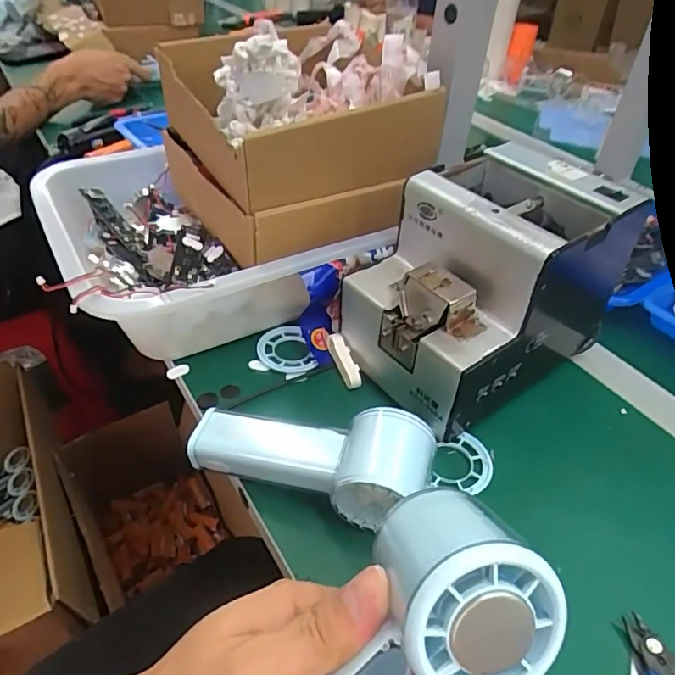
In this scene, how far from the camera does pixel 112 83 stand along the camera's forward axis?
0.865 metres

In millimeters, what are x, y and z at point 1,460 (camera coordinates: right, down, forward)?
(-661, 241, 1050)

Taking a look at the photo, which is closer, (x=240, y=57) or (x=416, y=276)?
(x=416, y=276)

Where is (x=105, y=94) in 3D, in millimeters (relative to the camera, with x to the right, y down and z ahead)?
(-377, -395, 869)

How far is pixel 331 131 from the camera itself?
1.303ft

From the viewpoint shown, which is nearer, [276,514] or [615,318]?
[276,514]

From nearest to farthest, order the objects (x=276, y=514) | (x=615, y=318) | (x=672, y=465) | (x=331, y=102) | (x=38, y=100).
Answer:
(x=276, y=514), (x=672, y=465), (x=331, y=102), (x=615, y=318), (x=38, y=100)

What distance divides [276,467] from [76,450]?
759 millimetres

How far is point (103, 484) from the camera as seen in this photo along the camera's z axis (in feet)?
3.428

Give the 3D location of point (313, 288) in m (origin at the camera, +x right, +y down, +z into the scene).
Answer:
(-0.019, -0.038, 0.419)

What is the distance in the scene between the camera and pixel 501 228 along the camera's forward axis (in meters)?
0.340

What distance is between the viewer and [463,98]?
49.9 centimetres

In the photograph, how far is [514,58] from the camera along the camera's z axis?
1075 millimetres

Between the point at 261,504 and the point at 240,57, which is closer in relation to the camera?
the point at 261,504

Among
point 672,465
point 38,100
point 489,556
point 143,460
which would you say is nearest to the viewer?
point 489,556

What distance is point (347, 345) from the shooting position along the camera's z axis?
438 millimetres

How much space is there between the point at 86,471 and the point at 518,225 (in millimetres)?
938

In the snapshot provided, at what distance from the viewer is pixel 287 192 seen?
41.0cm

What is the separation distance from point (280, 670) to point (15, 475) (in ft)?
3.476

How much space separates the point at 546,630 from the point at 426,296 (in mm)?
219

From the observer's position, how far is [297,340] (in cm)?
47.1

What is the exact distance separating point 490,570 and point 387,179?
349mm

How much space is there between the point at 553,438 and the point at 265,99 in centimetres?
34.5
